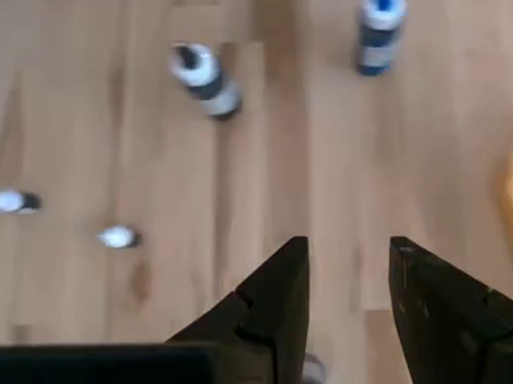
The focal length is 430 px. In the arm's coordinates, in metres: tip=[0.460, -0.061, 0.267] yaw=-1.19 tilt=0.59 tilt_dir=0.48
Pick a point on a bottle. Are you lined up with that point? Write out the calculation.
Bottle: pixel (382, 7)
Going straight down, the gripper lands at: (343, 270)
Error right in the picture ≈ 0.028 m
Error up in the picture ≈ 0.181 m
Picture right, in the arm's axes = (cos(yaw), sin(yaw)) = (cos(-1.19), sin(-1.19)) = (0.372, -0.928)
Picture up, in the arm's axes = (-sin(yaw), cos(yaw)) = (0.928, 0.372)
Move = error right × picture right + error up × picture up = 0.028 × (0.372, -0.928) + 0.181 × (0.928, 0.372) = (0.178, 0.041) m
New position = tip + move = (0.460, -0.061) + (0.178, 0.041) = (0.638, -0.020) m
Distance to move = √(0.178² + 0.041²) = 0.183 m
Lined up (within 0.02 m)? 0.183 ≥ 0.02, so no
